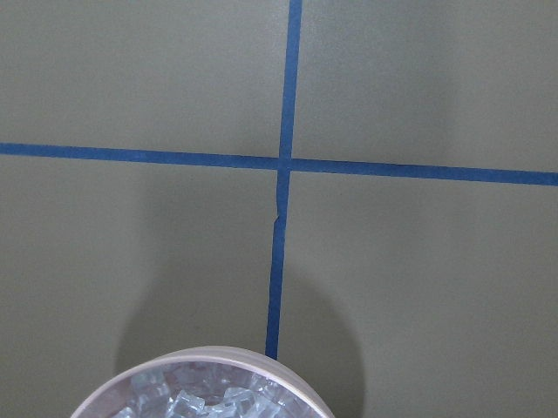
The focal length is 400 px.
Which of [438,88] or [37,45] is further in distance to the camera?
[37,45]

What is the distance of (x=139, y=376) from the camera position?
27.1 centimetres

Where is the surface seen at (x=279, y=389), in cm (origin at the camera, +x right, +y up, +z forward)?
(0.0, -11.8, 26.1)

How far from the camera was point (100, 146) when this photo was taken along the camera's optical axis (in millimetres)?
340

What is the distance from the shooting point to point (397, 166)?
0.32 m

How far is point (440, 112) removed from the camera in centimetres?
31.5

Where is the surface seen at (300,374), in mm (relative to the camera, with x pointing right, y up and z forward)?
(16, -136, 328)

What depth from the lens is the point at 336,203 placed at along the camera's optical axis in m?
0.32

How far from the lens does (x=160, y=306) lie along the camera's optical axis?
33.7 centimetres

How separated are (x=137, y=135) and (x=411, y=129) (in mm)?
223

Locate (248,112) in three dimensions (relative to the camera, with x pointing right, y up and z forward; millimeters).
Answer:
(-26, 77, 328)

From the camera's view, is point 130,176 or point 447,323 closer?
point 447,323

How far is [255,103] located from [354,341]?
0.21 metres

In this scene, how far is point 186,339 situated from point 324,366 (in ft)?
0.38

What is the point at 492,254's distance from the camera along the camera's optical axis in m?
0.31

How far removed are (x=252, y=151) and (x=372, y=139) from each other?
0.10 meters

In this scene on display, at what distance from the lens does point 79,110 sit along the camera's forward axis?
1.118 ft

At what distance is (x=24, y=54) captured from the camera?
1.130 ft

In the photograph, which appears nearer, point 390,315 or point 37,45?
point 390,315

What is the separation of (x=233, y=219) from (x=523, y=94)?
246 mm

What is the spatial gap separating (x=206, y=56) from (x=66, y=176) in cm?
15.6
